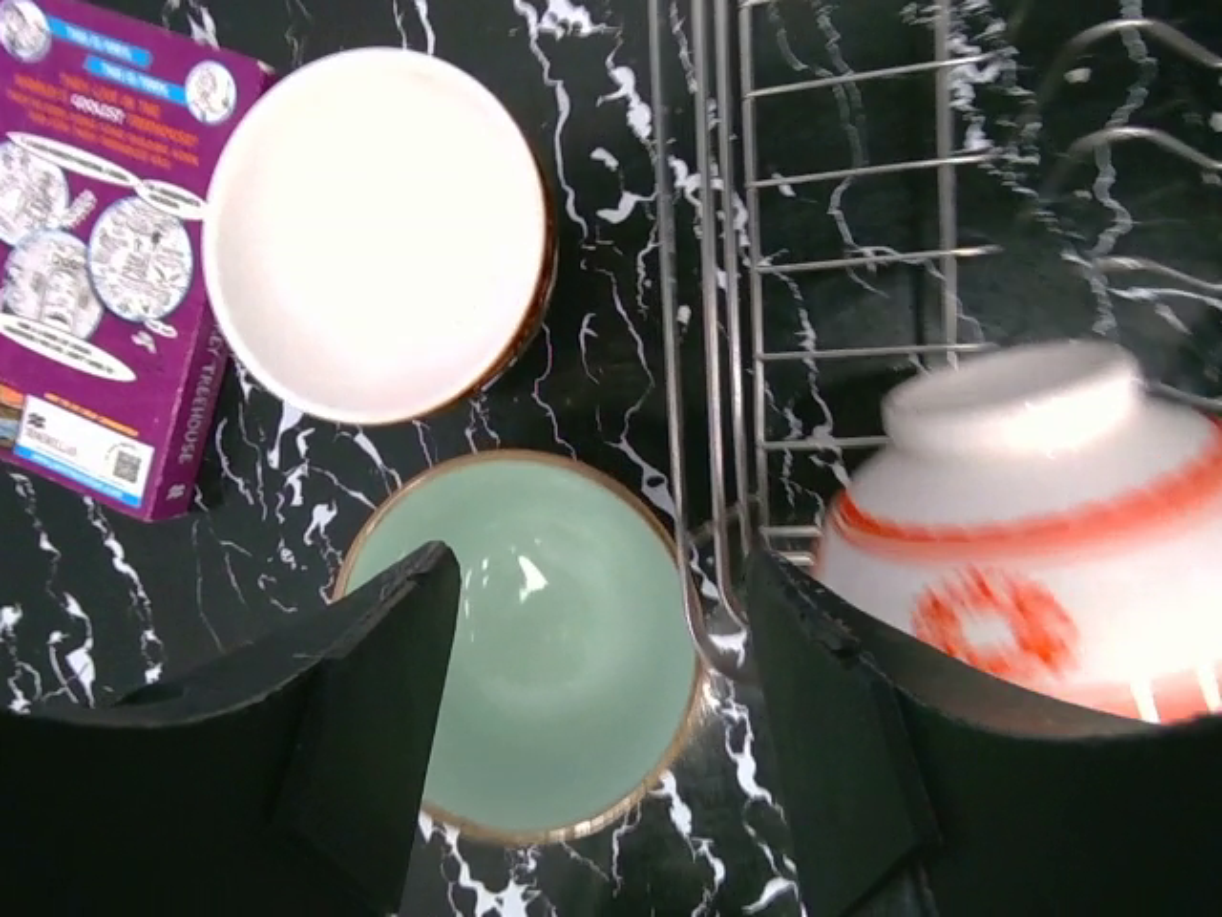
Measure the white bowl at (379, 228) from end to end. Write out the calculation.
Real size ≈ 11.7 cm
Edges: (324, 57), (425, 414)
Size in the image = √((425 - 324)² + (414 - 57)²) = 371 px
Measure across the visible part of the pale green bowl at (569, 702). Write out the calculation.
Real size ≈ 11.8 cm
Edges: (460, 458), (607, 822)
Size in the image = √((607 - 460)² + (822 - 458)²) = 393 px
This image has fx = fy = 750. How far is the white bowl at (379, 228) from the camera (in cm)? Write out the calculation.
Distance = focal length · real size / size in the image = 750 · 11.7 / 371 = 23.7 cm
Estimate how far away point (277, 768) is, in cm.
7.0
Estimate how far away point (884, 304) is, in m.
0.271
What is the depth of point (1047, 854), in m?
0.056
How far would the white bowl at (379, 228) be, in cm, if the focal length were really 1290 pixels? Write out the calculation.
Distance = focal length · real size / size in the image = 1290 · 11.7 / 371 = 40.7 cm
